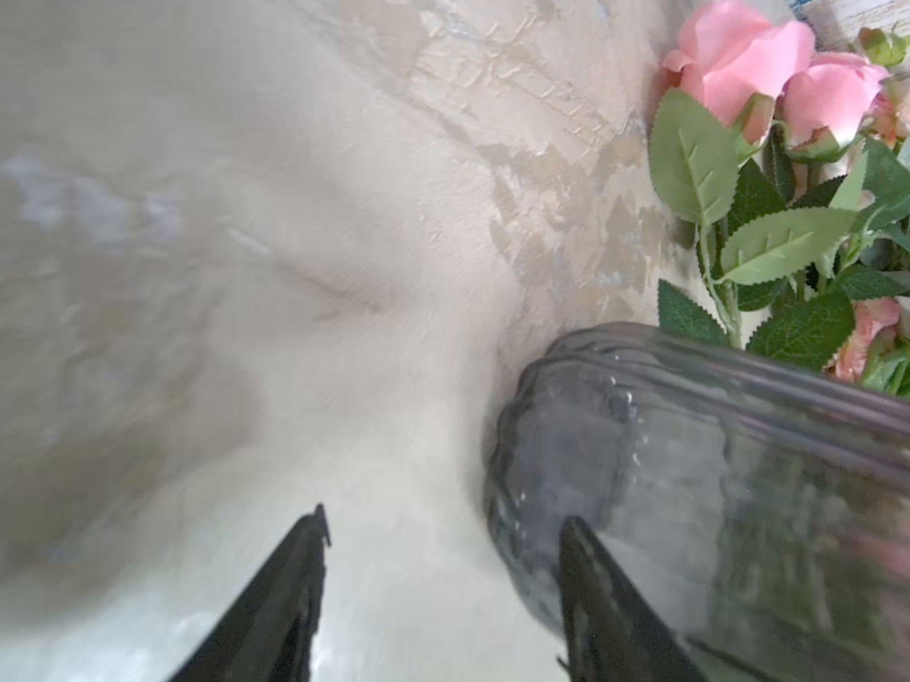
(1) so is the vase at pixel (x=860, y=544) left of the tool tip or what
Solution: no
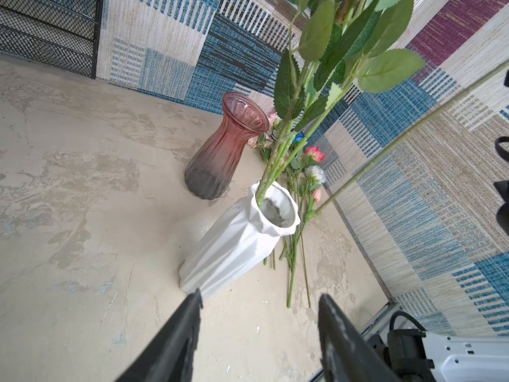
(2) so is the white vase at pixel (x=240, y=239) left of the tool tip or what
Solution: yes
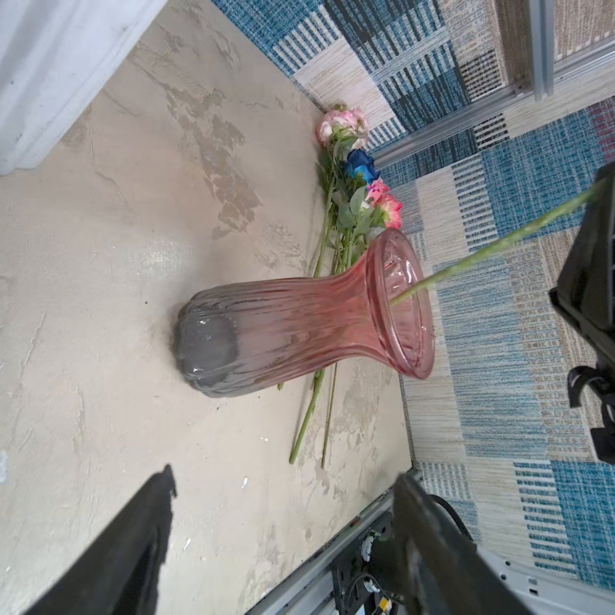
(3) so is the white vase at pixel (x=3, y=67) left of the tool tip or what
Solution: yes
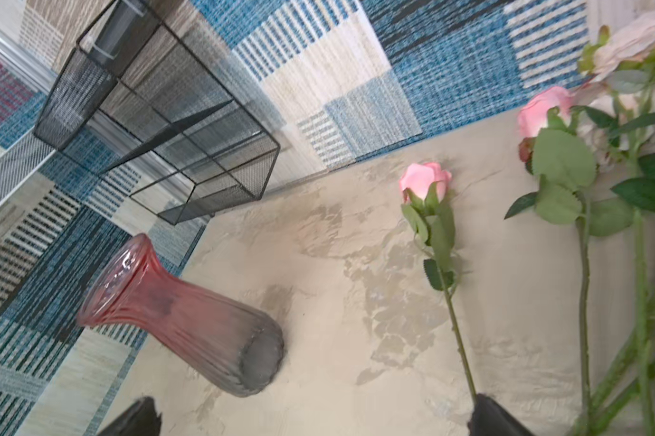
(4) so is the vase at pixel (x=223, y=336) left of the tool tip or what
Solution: yes
